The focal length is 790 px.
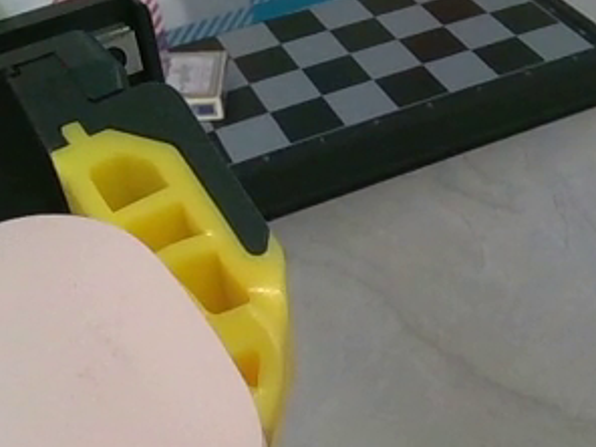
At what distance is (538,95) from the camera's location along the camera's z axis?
566mm

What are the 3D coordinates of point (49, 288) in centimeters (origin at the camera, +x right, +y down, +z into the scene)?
(-3.3, 0.9, 10.7)

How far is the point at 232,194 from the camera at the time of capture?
5.36 inches

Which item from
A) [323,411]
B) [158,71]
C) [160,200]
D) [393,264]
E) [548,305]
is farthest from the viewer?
[393,264]

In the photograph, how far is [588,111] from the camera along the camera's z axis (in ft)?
1.932

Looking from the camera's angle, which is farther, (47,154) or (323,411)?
(323,411)

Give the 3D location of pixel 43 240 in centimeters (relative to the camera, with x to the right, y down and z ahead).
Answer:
(-3.5, 0.3, 11.1)

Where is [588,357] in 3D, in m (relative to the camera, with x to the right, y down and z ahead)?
(0.162, 0.074, 0.425)

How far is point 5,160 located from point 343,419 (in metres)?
0.292

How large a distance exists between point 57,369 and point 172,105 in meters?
0.061

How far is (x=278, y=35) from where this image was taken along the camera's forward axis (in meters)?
0.631

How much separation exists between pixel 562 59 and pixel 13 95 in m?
0.493

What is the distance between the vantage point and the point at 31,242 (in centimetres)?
11.1

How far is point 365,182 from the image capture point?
1.796 feet

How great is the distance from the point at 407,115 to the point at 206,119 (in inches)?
5.38

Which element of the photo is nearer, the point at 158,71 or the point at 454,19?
the point at 158,71

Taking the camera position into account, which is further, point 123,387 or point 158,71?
point 158,71

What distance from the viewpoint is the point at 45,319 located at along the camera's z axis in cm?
10.4

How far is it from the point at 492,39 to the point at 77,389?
552 millimetres

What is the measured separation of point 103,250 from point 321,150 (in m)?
0.416

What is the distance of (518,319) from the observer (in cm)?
45.0

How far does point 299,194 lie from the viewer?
1.745ft

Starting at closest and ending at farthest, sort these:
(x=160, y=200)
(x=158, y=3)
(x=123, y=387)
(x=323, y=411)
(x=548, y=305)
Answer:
(x=123, y=387) < (x=160, y=200) < (x=323, y=411) < (x=548, y=305) < (x=158, y=3)
